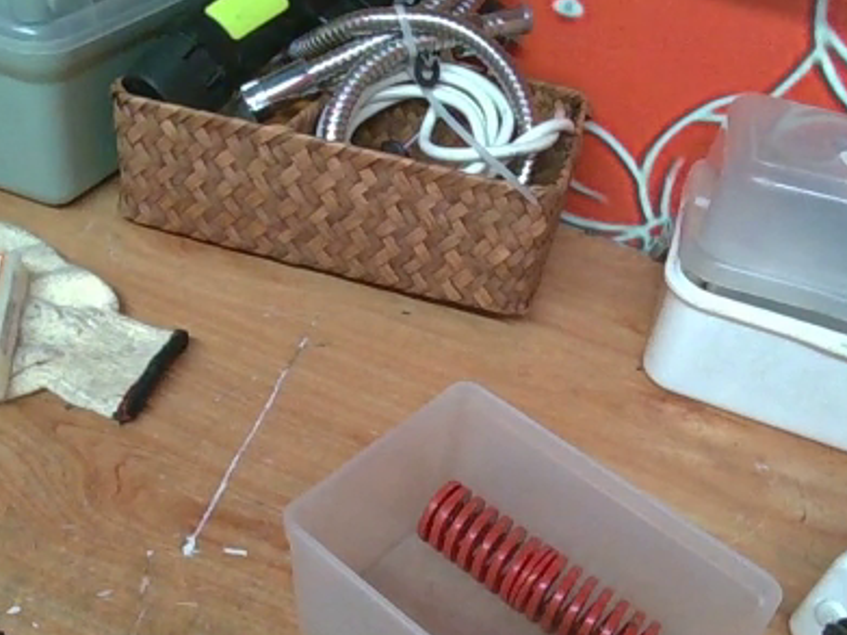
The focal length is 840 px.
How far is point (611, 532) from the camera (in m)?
0.327
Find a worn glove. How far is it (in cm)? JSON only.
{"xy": [81, 350], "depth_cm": 41.9}
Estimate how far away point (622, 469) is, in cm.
42.6
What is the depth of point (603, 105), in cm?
58.8
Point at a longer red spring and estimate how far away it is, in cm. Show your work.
Position in the image: (525, 571)
Endpoints: (516, 607), (557, 552)
Size in the image = sqrt((557 - 516)**2 + (607 - 552)**2) = 69 px
Physical size ~ 2.7 cm
Depth = focal length * physical size / size in the image = 840 * 2.7 / 69 = 32.9 cm
